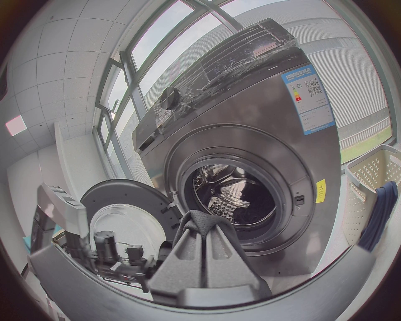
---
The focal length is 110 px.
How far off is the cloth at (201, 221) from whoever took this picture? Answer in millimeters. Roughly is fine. 77 mm
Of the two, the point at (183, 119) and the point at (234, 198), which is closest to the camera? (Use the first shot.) the point at (183, 119)
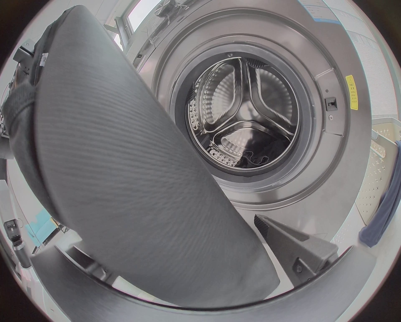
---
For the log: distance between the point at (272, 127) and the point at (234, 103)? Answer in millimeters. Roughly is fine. 185 mm
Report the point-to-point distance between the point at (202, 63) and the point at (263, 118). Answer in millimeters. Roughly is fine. 333 mm
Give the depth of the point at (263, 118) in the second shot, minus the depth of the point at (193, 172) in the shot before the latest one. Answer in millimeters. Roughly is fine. 57 mm
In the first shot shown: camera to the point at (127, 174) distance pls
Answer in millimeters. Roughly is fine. 2279 mm
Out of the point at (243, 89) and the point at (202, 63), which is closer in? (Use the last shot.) the point at (202, 63)
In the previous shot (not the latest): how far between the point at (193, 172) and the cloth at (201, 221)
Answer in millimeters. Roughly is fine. 255 mm
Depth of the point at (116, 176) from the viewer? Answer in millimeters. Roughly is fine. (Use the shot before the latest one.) 2942 mm
